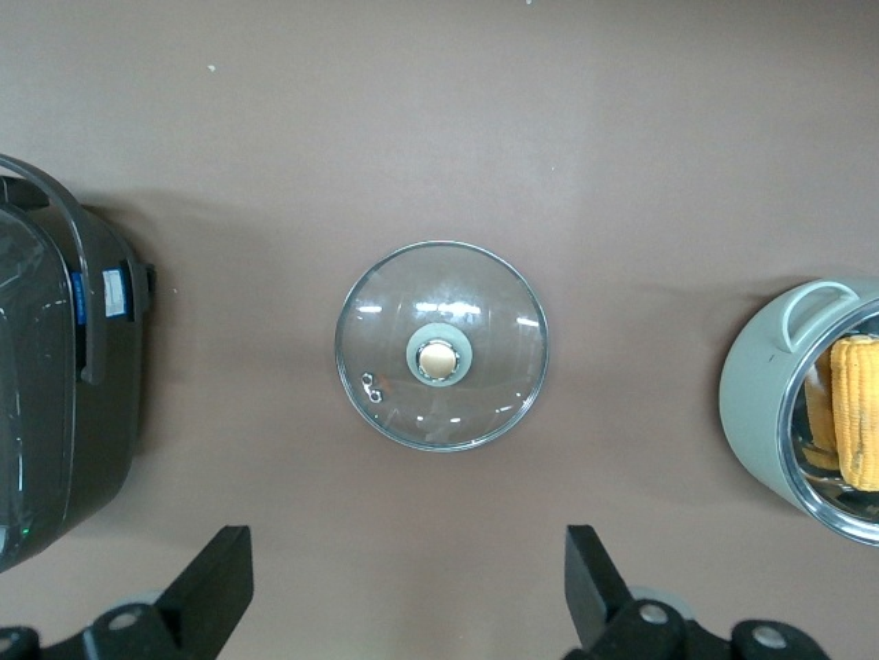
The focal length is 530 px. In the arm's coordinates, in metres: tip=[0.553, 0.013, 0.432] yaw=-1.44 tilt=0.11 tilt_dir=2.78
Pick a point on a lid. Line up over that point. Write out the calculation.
Lid: at (441, 330)
Where the gripper would land: (455, 317)
Error right in the image ≈ -0.013 m
Error up in the image ≈ -0.008 m
Image right, in the arm's axes = (cos(yaw), sin(yaw)) = (cos(-1.44), sin(-1.44)) = (0.130, -0.991)
Image up, in the arm's axes = (-sin(yaw), cos(yaw)) = (0.991, 0.130)
Move = error right × image right + error up × image up = -0.013 × (0.130, -0.991) + (-0.008) × (0.991, 0.130) = (-0.010, 0.012) m
New position = tip + move = (0.553, 0.013) + (-0.010, 0.012) = (0.543, 0.025) m
Length of the move = √((-0.010)² + 0.012²) = 0.016 m
Lined up before the move (within 0.02 m)? 0.016 < 0.02, so yes
